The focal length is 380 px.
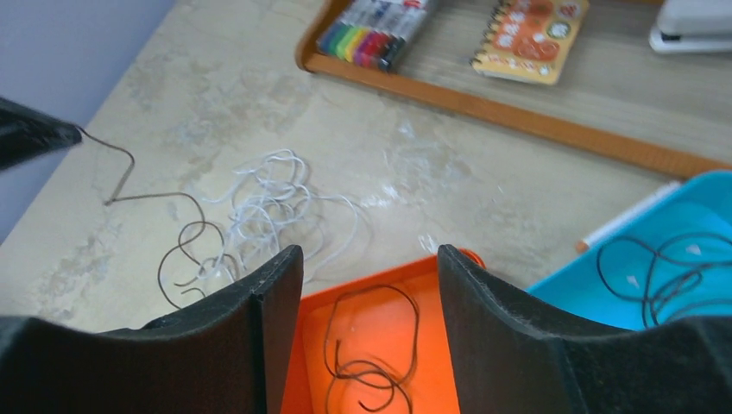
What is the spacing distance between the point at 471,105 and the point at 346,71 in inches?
6.14

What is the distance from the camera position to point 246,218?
0.44m

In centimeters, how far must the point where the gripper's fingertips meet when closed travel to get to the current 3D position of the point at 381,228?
22.9

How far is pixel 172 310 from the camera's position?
429 mm

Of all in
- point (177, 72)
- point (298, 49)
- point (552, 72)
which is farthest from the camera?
point (177, 72)

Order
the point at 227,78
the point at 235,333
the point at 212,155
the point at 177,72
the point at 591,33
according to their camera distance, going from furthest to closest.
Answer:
1. the point at 177,72
2. the point at 227,78
3. the point at 212,155
4. the point at 591,33
5. the point at 235,333

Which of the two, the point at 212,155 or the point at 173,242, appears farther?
the point at 212,155

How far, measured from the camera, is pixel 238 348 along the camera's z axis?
0.08m

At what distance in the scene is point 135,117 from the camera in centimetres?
58.0

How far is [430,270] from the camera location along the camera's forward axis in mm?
336

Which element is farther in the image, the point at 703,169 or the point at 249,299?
the point at 703,169

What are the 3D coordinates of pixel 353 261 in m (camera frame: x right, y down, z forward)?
(-0.020, 0.049, 0.376)

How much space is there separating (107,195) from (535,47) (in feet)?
1.92

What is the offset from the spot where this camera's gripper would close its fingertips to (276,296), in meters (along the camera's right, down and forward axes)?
(-0.026, 0.009, -0.043)

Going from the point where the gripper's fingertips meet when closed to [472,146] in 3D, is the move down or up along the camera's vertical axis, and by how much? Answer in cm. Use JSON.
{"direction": "up", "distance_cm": 8.3}

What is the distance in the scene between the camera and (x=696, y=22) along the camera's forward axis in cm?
29.9

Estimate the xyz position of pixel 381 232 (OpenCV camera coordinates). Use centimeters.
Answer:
(0.8, 1.9, 37.7)

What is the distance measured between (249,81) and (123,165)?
229mm

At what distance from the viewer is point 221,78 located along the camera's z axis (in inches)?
21.46

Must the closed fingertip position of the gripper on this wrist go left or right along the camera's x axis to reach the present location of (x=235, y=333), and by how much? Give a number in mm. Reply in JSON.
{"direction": "left", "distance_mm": 27}

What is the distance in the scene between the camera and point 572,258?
0.31 metres

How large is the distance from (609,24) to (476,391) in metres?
0.41

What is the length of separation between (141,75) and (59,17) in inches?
5.42

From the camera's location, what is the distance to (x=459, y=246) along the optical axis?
1.135 ft

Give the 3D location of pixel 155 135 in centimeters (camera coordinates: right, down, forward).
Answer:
(-32.0, -11.4, 54.9)

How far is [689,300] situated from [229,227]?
441mm
